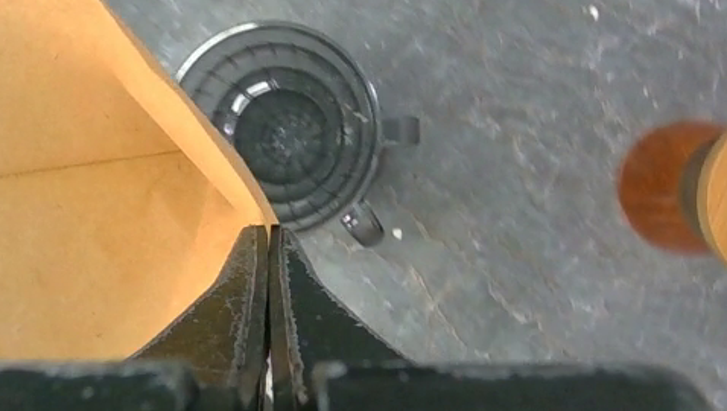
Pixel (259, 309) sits 3.8 in from the camera.
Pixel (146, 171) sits 6.3 in from the camera.
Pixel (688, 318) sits 18.9 in from the camera.
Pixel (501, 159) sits 18.7 in from the camera.
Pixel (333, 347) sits 3.3 in from the camera.
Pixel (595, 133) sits 18.6 in from the camera.
